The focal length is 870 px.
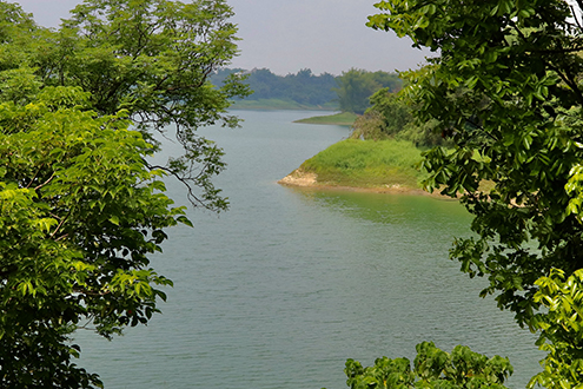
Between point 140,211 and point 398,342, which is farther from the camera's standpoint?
point 398,342

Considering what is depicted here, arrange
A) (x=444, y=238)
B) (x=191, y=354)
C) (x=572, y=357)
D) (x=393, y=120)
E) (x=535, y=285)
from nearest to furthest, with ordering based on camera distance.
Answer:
(x=572, y=357) < (x=535, y=285) < (x=191, y=354) < (x=444, y=238) < (x=393, y=120)

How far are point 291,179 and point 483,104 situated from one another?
3444cm

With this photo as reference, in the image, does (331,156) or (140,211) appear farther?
(331,156)

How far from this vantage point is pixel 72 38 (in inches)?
561

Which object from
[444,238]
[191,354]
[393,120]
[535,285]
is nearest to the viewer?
[535,285]

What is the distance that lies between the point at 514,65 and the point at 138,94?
32.1 ft

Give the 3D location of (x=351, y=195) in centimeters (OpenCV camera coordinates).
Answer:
(258, 1, 3760)

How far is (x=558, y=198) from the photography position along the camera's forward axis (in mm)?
5503

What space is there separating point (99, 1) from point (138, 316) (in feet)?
31.3

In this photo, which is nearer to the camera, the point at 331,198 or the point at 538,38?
the point at 538,38

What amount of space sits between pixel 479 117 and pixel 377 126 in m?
41.9

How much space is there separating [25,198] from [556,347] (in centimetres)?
356

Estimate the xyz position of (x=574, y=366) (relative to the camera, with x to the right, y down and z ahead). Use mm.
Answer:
(1571, 949, 4926)

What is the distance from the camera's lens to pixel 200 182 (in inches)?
658

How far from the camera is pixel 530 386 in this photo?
5.14 m

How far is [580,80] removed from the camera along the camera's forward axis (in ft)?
25.3

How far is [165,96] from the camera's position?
1536 cm

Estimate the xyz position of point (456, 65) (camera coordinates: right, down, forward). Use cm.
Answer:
(106, -83, 560)

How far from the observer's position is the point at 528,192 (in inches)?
241

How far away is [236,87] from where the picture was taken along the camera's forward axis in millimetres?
16306

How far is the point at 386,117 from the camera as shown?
46594mm

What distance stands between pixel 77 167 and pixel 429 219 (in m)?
24.9
